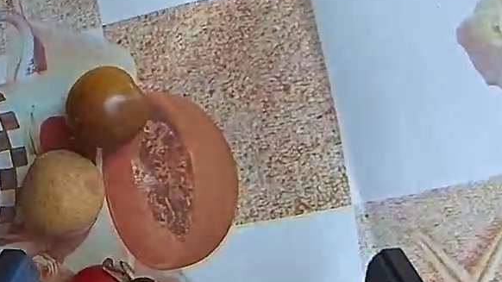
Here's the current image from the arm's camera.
If a pan meant to centre the longan went the wrong way, which edge of the view would the longan drift toward, left or right?
left
Which way, right or left, should you tell someone standing behind the camera and facing the same way to turn so the dark tomato at (107,105) is straight ahead?
left
Which is nearer to bumping into the bottom border of the picture: the longan or the dark tomato at (107,105)?
the longan
Suppose you stand behind the camera facing the same way. Which shoulder, right or left, is the dark tomato at (107,105) farther from?
right
